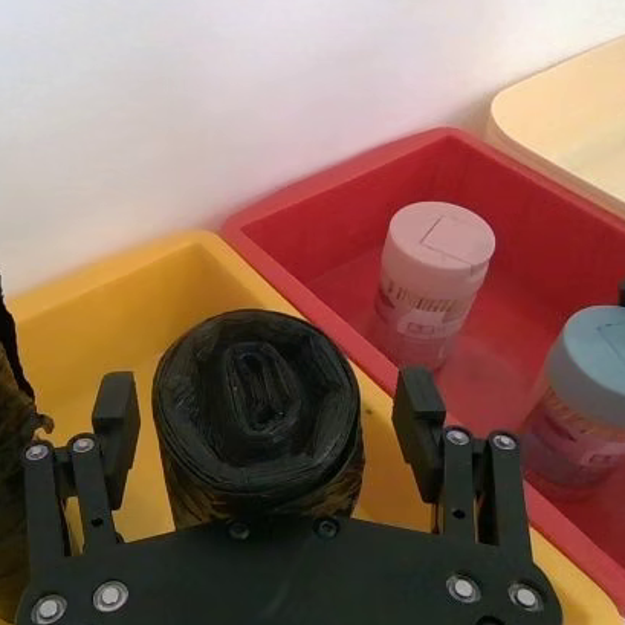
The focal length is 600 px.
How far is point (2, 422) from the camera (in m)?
0.161
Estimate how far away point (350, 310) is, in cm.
36.8
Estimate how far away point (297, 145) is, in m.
0.327
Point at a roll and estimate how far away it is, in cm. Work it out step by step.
Position in the image: (254, 419)
Opposite edges: (155, 423), (360, 408)
Span in pixels = √((360 - 155)² + (423 - 408)²) = 206 px
Real span ≈ 4.1 cm
Depth = focal length × real span / span in pixels = 600 × 4.1 / 206 = 11.9 cm
